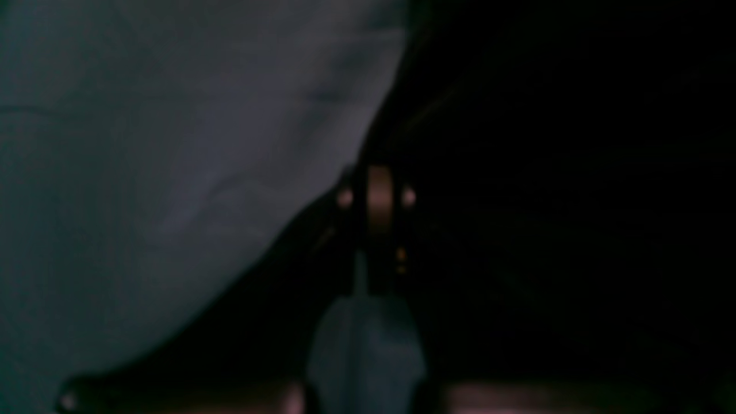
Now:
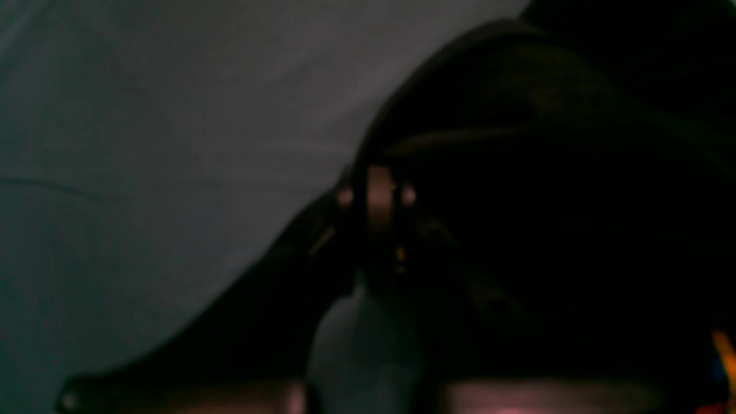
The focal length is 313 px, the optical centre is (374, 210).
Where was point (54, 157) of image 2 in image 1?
[25, 72]
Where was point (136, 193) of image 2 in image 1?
[109, 108]
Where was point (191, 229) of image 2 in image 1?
[168, 146]
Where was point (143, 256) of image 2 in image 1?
[121, 177]
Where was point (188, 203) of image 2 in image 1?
[164, 117]
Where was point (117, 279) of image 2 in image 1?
[96, 203]
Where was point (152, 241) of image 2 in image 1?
[129, 160]
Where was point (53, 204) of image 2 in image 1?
[28, 124]
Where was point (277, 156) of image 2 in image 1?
[258, 57]
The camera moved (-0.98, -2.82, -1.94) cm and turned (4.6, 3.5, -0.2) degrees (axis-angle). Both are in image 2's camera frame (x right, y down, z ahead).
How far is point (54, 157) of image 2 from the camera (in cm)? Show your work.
Same point in image 1: (25, 72)
Lens distortion: too large to triangulate
Depth ≈ 16.2 cm
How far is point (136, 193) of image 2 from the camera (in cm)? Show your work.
Same point in image 1: (109, 108)
Lens distortion: small
Without the rotation = (109, 108) rotated by (-4.6, -3.5, 0.2) degrees = (82, 129)
Parallax in y = 129 − 193 = -64 px
Pixels from centre = 129 − 210 = -81 px
Depth = (focal length × move down − pixels from centre × move ahead) / parallax = (313 × (-2.82) − (-81) × (-1.94)) / (-64) = (-882.66 − 157.14) / (-64) = -1039.8 / (-64) = 16.2 cm
